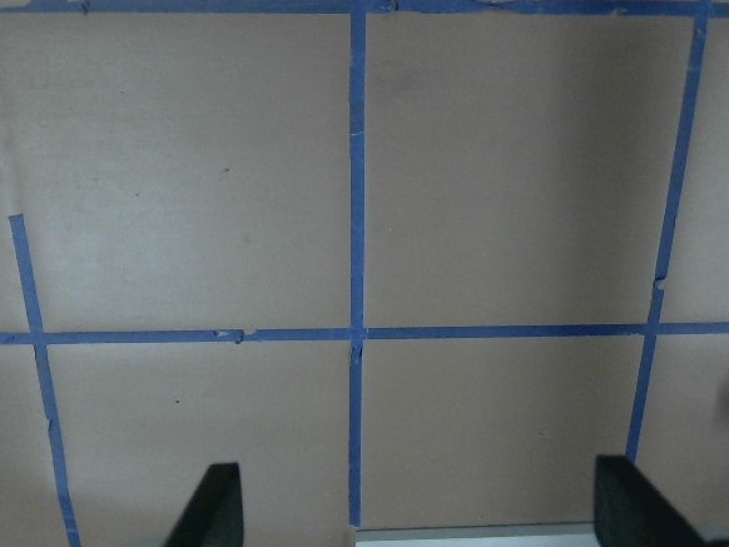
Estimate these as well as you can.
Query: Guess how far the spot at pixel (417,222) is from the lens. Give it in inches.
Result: 16.9
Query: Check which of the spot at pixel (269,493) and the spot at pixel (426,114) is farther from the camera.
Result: spot at pixel (269,493)
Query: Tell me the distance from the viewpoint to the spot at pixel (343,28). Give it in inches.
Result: 15.2
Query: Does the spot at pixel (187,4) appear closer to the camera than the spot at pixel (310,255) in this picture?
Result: Yep
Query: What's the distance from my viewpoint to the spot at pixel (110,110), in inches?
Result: 15.7
